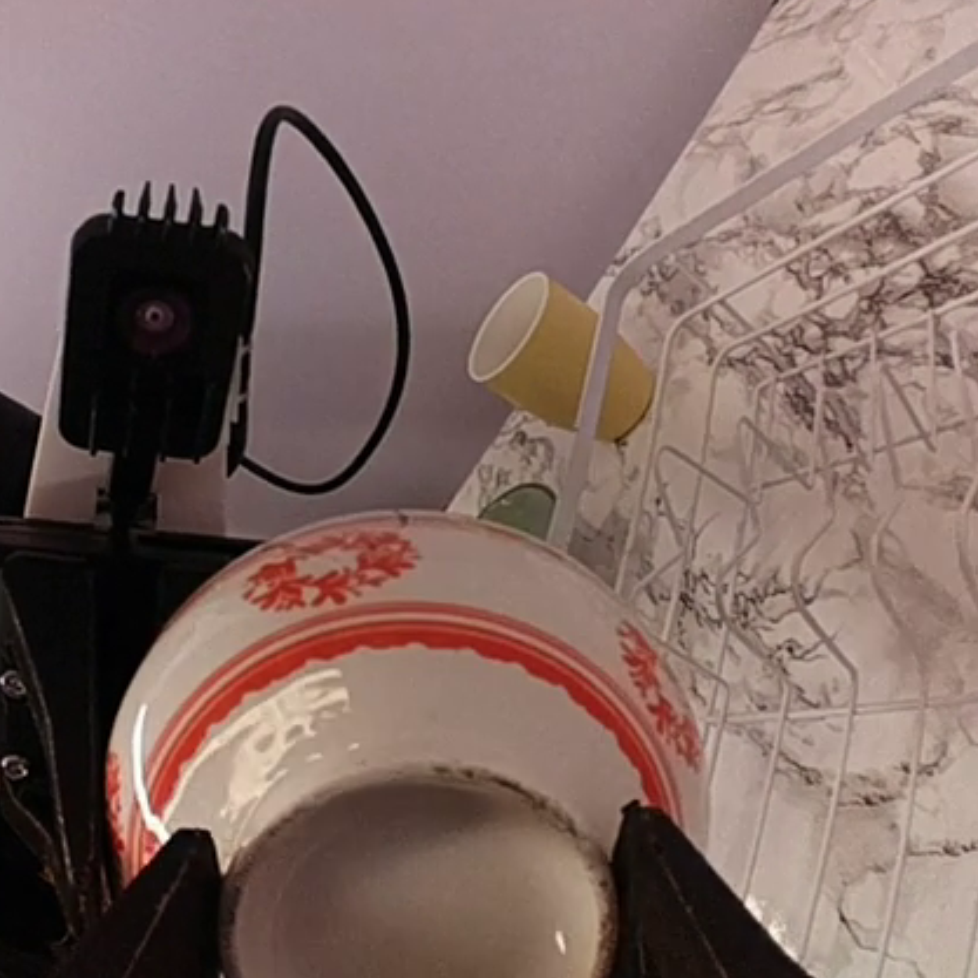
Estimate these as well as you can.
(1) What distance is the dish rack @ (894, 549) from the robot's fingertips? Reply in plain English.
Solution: The dish rack sits 278 millimeters from the gripper's fingertips.
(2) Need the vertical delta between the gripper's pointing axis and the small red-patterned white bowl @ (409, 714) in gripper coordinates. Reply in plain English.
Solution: From the hand camera's perspective, the small red-patterned white bowl is offset from the gripper centerline by 13 millimeters up.
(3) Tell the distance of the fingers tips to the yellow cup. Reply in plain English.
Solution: The yellow cup is located 398 millimeters from the end effector's fingertips.
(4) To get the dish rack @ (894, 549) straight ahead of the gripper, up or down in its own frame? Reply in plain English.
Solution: To aim directly at the dish rack @ (894, 549), the end effector must shift, in its own frame, down.
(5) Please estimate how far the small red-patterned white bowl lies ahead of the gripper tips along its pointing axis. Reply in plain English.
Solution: The gripper's remaining advance to be level with the small red-patterned white bowl is 15 millimeters.
